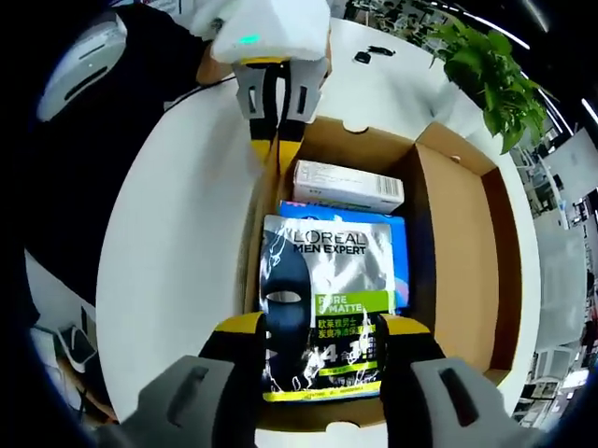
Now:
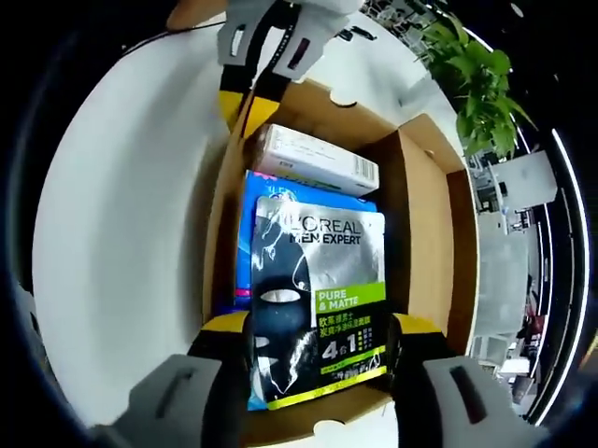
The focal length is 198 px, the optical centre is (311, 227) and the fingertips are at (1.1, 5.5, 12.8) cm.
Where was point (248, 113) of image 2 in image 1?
[278, 155]
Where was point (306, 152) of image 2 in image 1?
[328, 179]
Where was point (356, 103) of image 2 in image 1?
[368, 127]
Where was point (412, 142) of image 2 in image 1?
[433, 151]
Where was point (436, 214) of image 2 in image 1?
[470, 219]
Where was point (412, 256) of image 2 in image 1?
[436, 262]
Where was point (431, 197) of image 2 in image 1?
[463, 203]
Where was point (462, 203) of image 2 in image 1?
[500, 204]
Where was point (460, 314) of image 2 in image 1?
[505, 323]
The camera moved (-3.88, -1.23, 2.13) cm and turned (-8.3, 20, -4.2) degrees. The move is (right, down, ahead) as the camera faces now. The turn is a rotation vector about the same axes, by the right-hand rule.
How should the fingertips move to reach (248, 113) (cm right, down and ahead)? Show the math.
Match in image 1: (278, 155)
Lens distortion: too large to triangulate
Estimated depth ≈ 13.6 cm
Right of the camera ≈ -5.2 cm
Down from the camera ≈ -9.3 cm
Offset = (right, down, depth) - fingertips = (-5.2, -9.3, 13.6) - (1.1, 5.5, 12.8) = (-6.3, -14.8, 0.8) cm
Between the fingers? no
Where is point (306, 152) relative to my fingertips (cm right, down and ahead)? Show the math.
Match in image 1: (328, 179)
Lens distortion: small
With the camera's turn undone = (328, 179) rotated by (8.3, -20, 4.2) degrees = (262, 144)
Disparity in x = 262 - 306 = -44 px
Pixels from centre = 262 - 311 = -49 px
Depth = (focal length × move right - pixels from centre × move ahead) / disparity = (198 × (-3.88) - (-49) × 2.13) / (-44) = (-768.24 - (-104.37)) / (-44) = -663.87 / (-44) = 15.1 cm
Right of the camera ≈ -0.4 cm
Down from the camera ≈ -6.0 cm
Offset = (right, down, depth) - fingertips = (-0.4, -6.0, 15.1) - (1.1, 5.5, 12.8) = (-1.5, -11.5, 2.3) cm
Between the fingers? no
